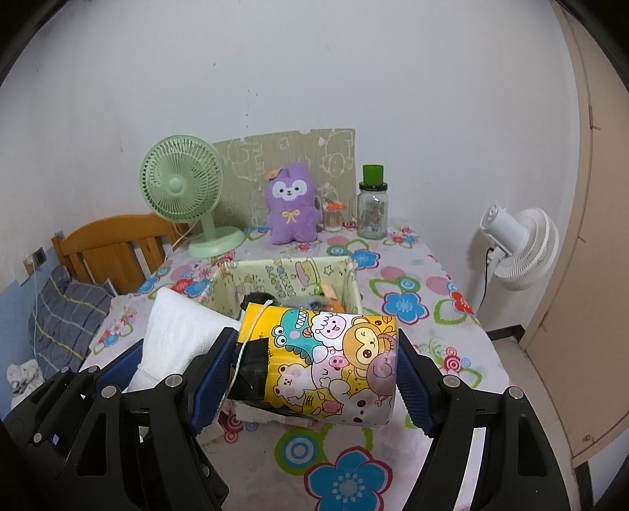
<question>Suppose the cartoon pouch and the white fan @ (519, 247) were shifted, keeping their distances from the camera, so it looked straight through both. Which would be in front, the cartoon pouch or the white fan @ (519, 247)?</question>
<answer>The cartoon pouch</answer>
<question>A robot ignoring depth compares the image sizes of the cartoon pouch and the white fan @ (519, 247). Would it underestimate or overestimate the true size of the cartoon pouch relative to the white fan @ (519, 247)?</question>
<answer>Overestimate</answer>
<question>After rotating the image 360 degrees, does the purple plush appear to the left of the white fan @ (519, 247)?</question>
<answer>Yes</answer>
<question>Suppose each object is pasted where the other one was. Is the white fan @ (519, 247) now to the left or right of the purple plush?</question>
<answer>Left</answer>
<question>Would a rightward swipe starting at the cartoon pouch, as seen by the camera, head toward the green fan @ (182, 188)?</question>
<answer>No</answer>
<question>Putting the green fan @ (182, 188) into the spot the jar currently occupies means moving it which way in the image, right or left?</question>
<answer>Right</answer>
